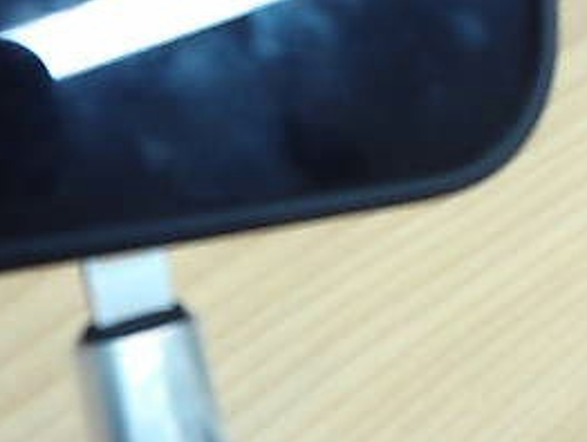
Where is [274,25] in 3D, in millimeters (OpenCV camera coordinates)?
(-1, -14, 71)

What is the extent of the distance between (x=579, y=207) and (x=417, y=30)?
0.155m

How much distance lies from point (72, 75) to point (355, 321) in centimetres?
12.0

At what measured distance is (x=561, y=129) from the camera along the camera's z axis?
0.229 meters

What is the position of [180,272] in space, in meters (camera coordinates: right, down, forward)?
(-0.019, 0.009, 0.168)

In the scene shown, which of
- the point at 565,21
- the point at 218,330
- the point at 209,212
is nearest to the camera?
the point at 209,212

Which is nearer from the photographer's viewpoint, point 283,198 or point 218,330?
point 283,198

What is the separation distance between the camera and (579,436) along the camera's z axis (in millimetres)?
193

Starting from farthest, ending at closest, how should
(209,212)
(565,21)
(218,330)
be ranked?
(565,21)
(218,330)
(209,212)

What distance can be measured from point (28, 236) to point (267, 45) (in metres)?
0.021

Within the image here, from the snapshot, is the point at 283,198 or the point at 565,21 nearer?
the point at 283,198

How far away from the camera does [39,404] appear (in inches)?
5.86

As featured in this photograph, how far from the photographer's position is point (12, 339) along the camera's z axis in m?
0.151

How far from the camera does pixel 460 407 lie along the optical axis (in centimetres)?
18.3

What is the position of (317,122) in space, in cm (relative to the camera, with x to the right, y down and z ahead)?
(0.2, -0.7, 7.3)

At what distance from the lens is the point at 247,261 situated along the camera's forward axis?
0.176 metres

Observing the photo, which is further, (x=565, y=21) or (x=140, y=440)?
(x=565, y=21)

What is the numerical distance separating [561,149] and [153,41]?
0.173 meters

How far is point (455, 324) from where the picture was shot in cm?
19.1

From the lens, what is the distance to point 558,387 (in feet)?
0.644

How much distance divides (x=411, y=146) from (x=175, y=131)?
18 millimetres

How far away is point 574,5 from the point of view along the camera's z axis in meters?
0.250
